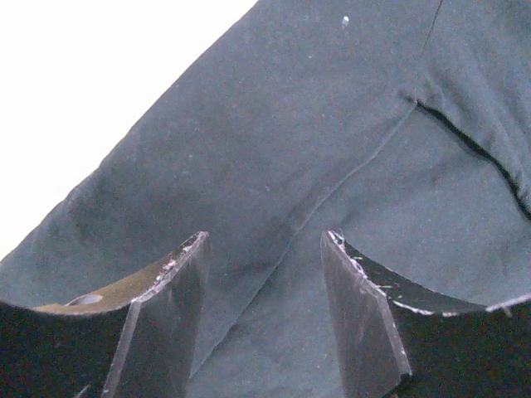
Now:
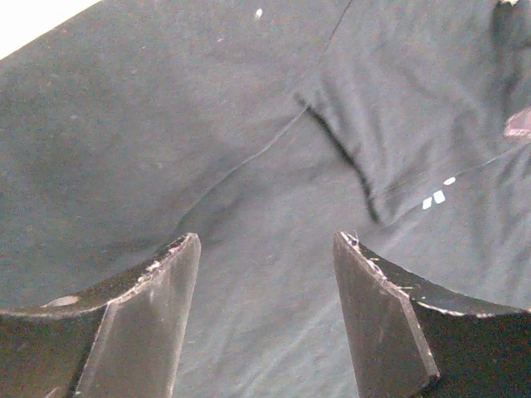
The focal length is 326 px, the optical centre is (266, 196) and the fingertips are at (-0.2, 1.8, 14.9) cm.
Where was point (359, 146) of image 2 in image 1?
[492, 134]
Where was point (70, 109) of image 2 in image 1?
[188, 150]
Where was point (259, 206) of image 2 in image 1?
[376, 218]
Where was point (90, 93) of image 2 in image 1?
[201, 132]
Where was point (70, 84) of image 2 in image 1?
[185, 128]
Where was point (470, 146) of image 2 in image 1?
out of view
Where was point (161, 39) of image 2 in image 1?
[255, 70]
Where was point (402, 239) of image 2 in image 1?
out of view
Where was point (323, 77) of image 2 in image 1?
[431, 65]
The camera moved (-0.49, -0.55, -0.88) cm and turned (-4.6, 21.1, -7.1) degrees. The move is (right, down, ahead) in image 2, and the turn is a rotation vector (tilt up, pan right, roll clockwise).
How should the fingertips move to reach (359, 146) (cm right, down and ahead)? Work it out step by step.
Same point in image 1: (492, 134)
Lens distortion: small
Without the rotation = (492, 134) rotated by (4.6, -21.1, 7.1) degrees = (353, 136)
Shift in y = 136 − 146 = -10 px
Pixels from centre = 136 − 196 = -60 px
Depth = (focal length × move down − pixels from centre × move ahead) ÷ shift = (326 × (-0.55) − (-60) × (-0.88)) ÷ (-10) = (-179.3 − 52.8) ÷ (-10) = -232.1 ÷ (-10) = 23.2 cm
Right of the camera = (x − centre x) × depth ÷ focal length = (359 − 266) × 23.2 ÷ 326 = 6.6 cm
Down from the camera = (y − centre y) × depth ÷ focal length = (146 − 196) × 23.2 ÷ 326 = -3.6 cm
From the fingertips = (right, down, depth) − fingertips = (6.6, -3.6, 23.2) − (-0.2, 1.8, 14.9) = (6.8, -5.4, 8.3) cm
Is that point where the fingertips would close? no
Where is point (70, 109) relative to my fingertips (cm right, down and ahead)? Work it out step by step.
Same point in image 1: (188, 150)
Lens distortion: small
Without the rotation = (188, 150) rotated by (4.6, -21.1, 7.1) degrees = (49, 92)
Shift in x = 49 − 70 = -21 px
Pixels from centre = 49 − 266 = -217 px
Depth = (focal length × move right − pixels from centre × move ahead) ÷ shift = (326 × (-0.49) − (-217) × (-0.88)) ÷ (-21) = (-159.74 − 190.96) ÷ (-21) = -350.7 ÷ (-21) = 16.7 cm
Right of the camera = (x − centre x) × depth ÷ focal length = (70 − 266) × 16.7 ÷ 326 = -10.0 cm
Down from the camera = (y − centre y) × depth ÷ focal length = (109 − 196) × 16.7 ÷ 326 = -4.5 cm
From the fingertips = (right, down, depth) − fingertips = (-10.0, -4.5, 16.7) − (-0.2, 1.8, 14.9) = (-9.8, -6.3, 1.8) cm
Is that point where the fingertips would close? no
